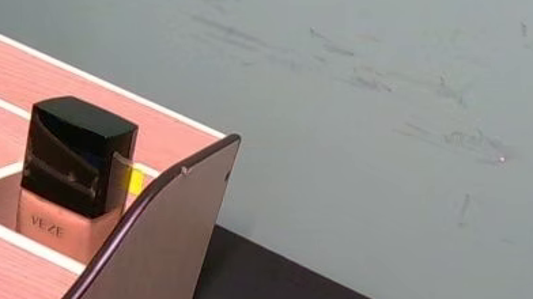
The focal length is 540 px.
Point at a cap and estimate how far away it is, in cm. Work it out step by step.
Location: (79, 144)
Edge pixels: (70, 208), (87, 102)
Apparent size = √((87 − 70)² + (208 − 102)²) = 107 px
Actual size ≈ 4.7 cm
Depth = focal length × actual size / apparent size = 540 × 4.7 / 107 = 23.7 cm
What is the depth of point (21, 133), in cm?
26.0
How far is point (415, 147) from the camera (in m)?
0.43
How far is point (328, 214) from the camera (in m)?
0.47
